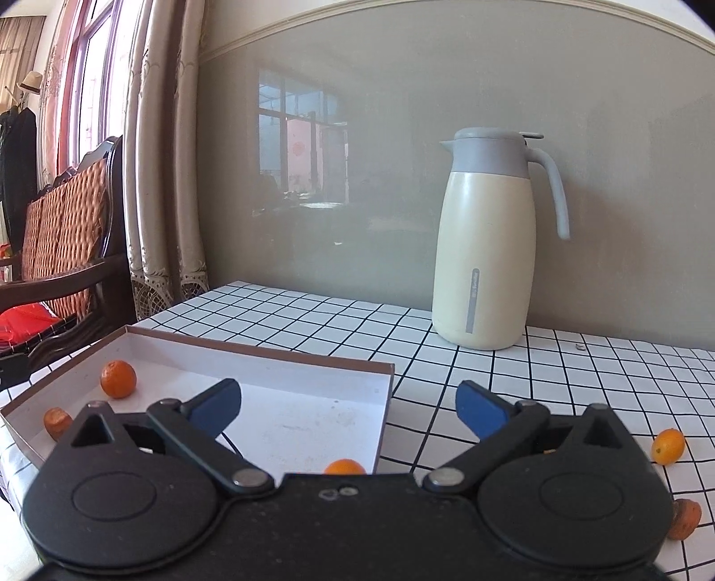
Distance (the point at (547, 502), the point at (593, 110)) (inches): 21.3
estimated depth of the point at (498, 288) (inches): 14.2
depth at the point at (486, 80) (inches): 15.4
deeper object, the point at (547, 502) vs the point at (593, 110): point at (593, 110)
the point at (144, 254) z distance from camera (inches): 24.1
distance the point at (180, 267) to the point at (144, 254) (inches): 3.5
